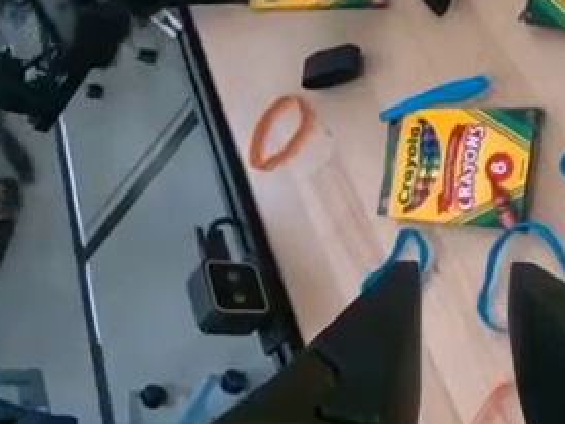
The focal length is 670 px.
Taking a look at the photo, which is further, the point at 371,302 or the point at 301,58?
the point at 301,58

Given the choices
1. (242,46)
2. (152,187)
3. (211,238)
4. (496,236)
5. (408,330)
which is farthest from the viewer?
(152,187)

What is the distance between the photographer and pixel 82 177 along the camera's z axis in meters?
2.84

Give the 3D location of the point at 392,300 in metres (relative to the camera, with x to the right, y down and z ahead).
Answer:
(0.015, 0.012, 0.087)

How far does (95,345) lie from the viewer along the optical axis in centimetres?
250.3

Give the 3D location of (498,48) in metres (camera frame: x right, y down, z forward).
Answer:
(0.131, -0.100, 0.386)

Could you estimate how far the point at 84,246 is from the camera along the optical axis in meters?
2.72

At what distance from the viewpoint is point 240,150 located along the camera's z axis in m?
0.58

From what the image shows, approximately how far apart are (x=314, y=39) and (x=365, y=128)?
0.10 m

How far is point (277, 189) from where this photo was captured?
530 millimetres

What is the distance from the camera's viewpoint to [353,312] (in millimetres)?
84

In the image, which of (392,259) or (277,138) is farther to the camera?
(277,138)

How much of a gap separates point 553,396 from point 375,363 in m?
0.03

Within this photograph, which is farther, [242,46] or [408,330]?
[242,46]

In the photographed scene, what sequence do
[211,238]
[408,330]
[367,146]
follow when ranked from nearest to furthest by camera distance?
[408,330] < [367,146] < [211,238]

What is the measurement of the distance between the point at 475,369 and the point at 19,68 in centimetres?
69.0

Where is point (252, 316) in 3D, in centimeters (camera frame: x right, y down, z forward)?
(-1.8, 7.2, 48.1)

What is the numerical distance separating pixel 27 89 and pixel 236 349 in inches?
45.51

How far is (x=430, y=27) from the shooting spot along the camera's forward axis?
0.43 metres

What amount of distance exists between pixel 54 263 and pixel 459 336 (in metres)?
2.72

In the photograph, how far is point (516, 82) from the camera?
0.37 meters

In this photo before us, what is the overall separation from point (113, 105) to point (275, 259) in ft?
7.77

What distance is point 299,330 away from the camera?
0.48 meters
